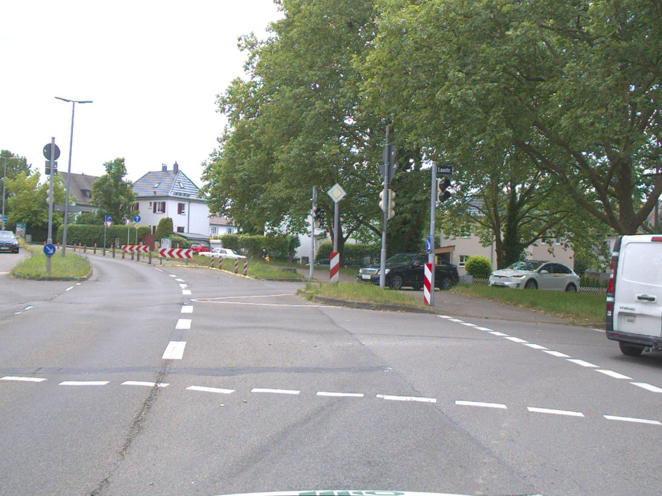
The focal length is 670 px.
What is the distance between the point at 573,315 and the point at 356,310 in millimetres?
5665

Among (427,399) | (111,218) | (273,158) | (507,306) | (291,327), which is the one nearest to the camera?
(427,399)

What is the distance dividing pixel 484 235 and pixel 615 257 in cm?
4678

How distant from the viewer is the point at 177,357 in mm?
8771

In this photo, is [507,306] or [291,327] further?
[507,306]

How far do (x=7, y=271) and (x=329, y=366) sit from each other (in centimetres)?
2347

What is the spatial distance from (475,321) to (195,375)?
8.38 metres

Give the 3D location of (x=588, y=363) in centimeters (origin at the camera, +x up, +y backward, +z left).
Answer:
(-159, -979, -374)

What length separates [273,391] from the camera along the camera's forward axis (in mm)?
6954

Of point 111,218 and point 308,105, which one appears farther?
point 111,218

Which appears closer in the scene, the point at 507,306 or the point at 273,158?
the point at 507,306

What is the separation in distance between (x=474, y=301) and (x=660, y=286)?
948cm

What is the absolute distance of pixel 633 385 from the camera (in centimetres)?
835

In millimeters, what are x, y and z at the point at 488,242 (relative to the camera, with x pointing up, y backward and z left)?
(463, -56192, -13186)

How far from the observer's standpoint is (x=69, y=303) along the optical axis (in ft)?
51.6

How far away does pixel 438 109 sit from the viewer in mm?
19676

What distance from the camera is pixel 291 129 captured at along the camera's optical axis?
38042 mm

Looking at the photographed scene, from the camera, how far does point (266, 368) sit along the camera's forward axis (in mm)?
8191

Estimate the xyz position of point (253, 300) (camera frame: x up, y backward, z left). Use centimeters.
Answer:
(-133, -1778, 206)

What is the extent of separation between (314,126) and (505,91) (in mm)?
16223

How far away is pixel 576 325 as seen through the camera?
51.7 feet

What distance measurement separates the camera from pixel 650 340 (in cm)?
990

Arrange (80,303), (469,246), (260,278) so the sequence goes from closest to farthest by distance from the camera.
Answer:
(80,303) < (260,278) < (469,246)
